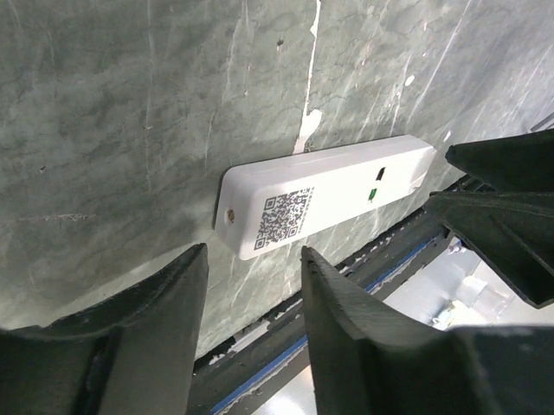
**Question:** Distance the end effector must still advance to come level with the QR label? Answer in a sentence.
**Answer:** The approach depth from the fingertips to the QR label is about 0.017 m.

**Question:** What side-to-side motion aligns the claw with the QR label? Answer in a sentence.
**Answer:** The lateral shift required before the jaws line up with the QR label is 0.013 m right.

